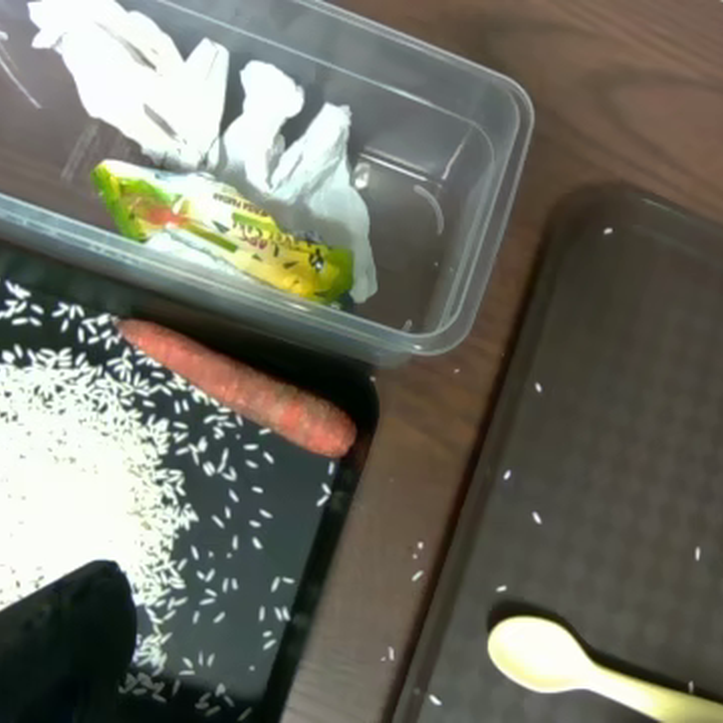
> Seen in the photo, is the carrot stick at (252,392) positioned left or right of the yellow spoon at (541,659)?
Left.
> Quick one: down or up in the image to get the gripper clear of the yellow spoon at (541,659)?
Up.
